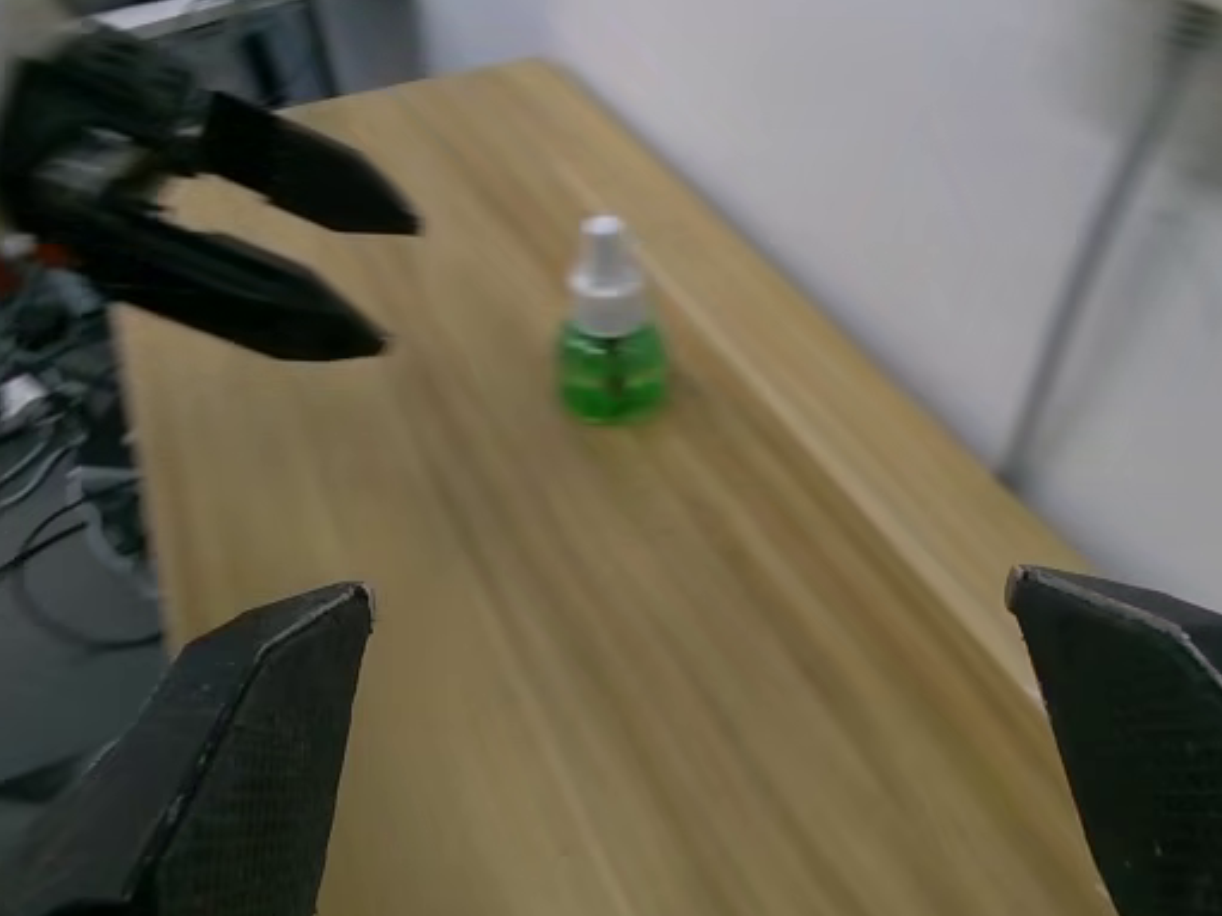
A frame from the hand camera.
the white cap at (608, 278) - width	3 cm
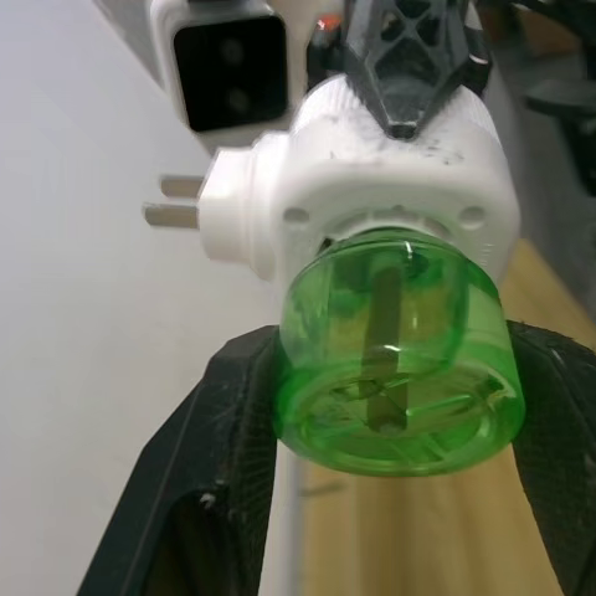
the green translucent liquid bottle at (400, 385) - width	4 cm
